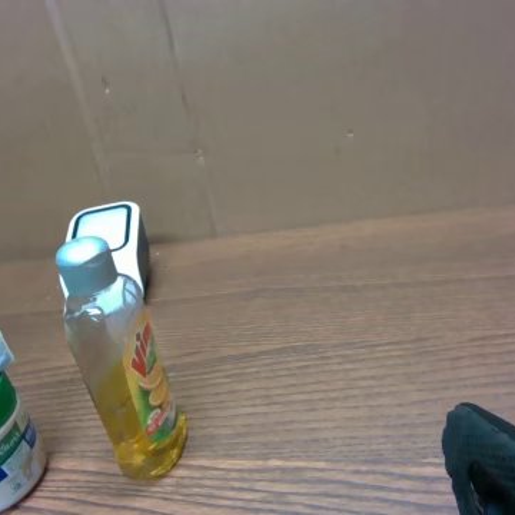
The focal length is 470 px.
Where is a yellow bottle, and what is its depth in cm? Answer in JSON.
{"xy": [108, 322], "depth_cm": 26.8}
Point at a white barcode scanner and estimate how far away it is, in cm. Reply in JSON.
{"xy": [110, 222], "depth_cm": 54.4}
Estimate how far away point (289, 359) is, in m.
0.39
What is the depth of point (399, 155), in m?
0.55
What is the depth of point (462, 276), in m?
0.45
